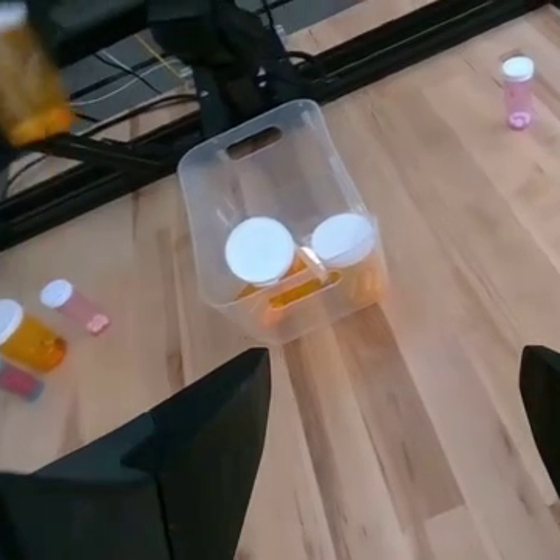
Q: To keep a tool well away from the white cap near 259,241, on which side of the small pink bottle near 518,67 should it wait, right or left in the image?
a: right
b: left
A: a
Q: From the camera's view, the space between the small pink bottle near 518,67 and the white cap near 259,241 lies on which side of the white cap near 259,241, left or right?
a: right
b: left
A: a
